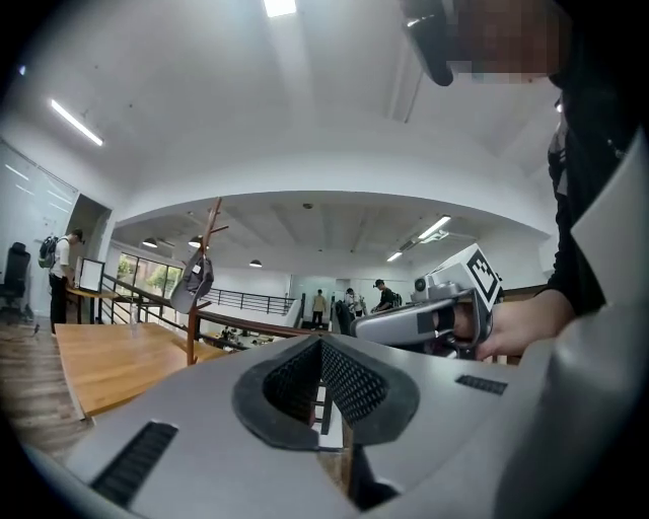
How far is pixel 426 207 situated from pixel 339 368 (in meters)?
1.687

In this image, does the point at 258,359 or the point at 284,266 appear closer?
the point at 258,359

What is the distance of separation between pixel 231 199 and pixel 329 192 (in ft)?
3.347

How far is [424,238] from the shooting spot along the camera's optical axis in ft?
10.986

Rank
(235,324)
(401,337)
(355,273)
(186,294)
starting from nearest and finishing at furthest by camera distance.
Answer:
1. (401,337)
2. (186,294)
3. (235,324)
4. (355,273)

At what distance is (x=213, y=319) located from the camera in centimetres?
106.1

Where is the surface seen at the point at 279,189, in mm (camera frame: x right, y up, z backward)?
(-397, 632, -1284)

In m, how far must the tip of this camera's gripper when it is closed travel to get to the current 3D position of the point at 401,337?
0.067

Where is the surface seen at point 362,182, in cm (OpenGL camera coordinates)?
(33.9, 65.9, -122.4)

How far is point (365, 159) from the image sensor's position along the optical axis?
1.253 meters

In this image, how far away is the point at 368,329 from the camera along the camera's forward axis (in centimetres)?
12.9

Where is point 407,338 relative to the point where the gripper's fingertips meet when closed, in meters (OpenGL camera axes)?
(0.070, -0.021, -0.013)

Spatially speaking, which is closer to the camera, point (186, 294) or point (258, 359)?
point (258, 359)

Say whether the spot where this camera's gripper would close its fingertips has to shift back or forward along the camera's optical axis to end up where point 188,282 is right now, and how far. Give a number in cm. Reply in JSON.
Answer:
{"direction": "forward", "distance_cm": 41.5}

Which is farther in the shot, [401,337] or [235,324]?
[235,324]

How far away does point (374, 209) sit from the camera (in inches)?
125.66

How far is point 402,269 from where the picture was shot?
5433 mm

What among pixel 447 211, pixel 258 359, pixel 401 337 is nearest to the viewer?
pixel 258 359

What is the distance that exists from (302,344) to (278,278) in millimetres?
6447

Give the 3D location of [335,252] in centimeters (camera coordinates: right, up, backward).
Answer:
(45.3, 22.8, -584.0)

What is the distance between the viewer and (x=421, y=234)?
3.253m

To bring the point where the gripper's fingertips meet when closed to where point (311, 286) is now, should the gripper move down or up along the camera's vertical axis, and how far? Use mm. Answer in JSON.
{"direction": "down", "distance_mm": 1044}

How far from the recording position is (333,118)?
1366mm

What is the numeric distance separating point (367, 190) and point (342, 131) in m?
0.784

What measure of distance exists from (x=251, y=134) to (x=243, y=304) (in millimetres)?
6607

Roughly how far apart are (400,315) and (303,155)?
1.617 meters

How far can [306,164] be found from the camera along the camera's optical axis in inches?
51.17
